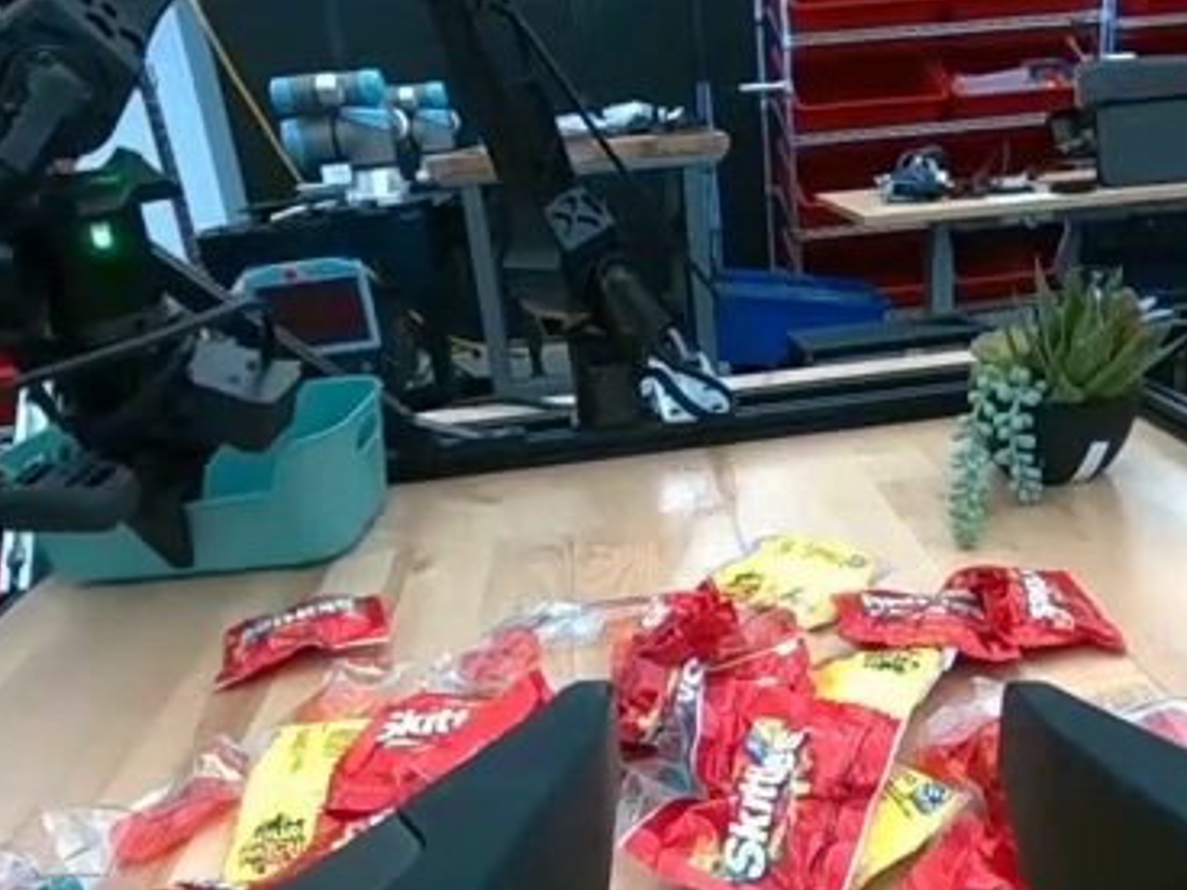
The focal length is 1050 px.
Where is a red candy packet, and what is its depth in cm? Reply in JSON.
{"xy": [333, 623], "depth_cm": 50.9}
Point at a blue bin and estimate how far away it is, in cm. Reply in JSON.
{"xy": [298, 494], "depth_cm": 59.5}
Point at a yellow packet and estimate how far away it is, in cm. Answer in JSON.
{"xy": [298, 765], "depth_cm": 38.8}
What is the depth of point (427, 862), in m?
0.066
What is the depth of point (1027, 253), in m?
2.860
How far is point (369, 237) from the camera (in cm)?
252.8
